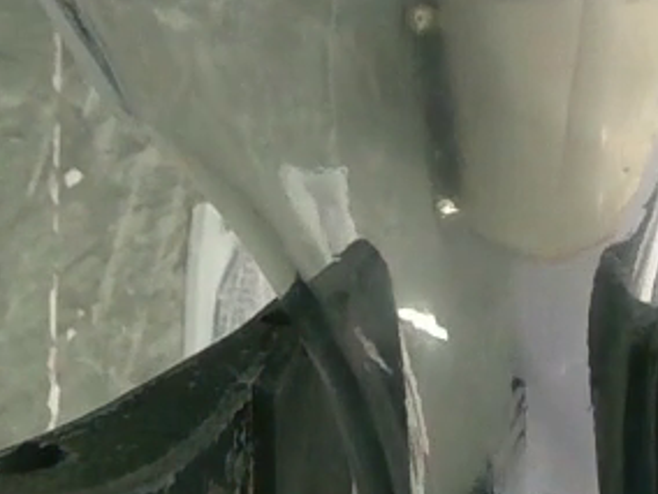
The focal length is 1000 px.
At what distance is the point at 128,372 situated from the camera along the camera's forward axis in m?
0.453

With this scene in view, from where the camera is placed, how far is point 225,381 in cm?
9.7

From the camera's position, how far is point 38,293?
402 mm

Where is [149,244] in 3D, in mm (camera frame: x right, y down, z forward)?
(-73, -2, 455)

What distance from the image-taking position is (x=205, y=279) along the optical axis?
0.492 m

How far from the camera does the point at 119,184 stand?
0.436 meters

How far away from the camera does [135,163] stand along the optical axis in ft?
1.450

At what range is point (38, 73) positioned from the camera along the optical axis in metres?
0.389

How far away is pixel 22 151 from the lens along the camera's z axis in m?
0.388

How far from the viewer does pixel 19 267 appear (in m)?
0.393
